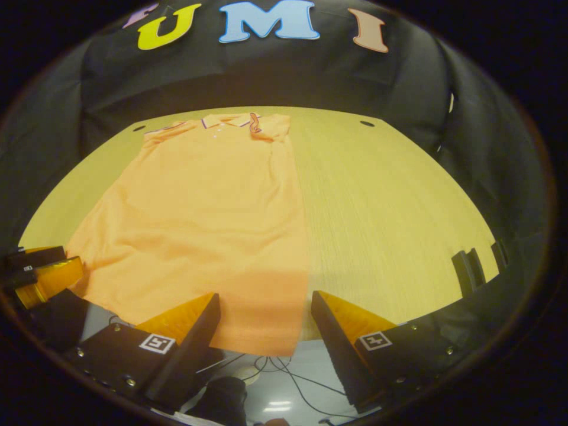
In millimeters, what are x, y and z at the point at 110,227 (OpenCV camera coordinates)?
(-225, 20, 170)

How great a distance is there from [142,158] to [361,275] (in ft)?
1.429

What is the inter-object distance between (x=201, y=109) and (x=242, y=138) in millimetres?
427

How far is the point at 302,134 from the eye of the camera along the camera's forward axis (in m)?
0.405

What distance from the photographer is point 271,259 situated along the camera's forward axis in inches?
6.81

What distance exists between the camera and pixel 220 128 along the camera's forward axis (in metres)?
0.409

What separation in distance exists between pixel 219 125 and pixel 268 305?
472 millimetres

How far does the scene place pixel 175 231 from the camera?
183 millimetres

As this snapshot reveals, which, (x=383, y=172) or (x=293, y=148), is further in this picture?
(x=293, y=148)

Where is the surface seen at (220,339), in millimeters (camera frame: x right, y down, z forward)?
(-48, 117, 115)

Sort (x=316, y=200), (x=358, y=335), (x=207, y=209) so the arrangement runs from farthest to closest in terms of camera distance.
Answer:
(x=316, y=200) > (x=207, y=209) > (x=358, y=335)

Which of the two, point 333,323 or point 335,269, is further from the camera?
point 335,269

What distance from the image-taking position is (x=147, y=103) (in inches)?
19.53

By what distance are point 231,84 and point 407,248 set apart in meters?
0.737

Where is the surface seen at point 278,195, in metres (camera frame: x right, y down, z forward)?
(-0.006, -0.025, 0.239)

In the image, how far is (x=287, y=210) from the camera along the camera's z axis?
22.2 cm

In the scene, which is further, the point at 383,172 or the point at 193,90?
the point at 193,90

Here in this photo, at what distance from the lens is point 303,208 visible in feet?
0.745

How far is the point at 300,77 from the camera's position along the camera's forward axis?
50.6 cm

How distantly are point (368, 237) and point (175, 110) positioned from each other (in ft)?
2.676

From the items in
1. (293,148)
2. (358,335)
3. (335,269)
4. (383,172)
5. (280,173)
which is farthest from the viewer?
(293,148)

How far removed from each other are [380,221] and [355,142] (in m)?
0.272

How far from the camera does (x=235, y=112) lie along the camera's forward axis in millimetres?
546
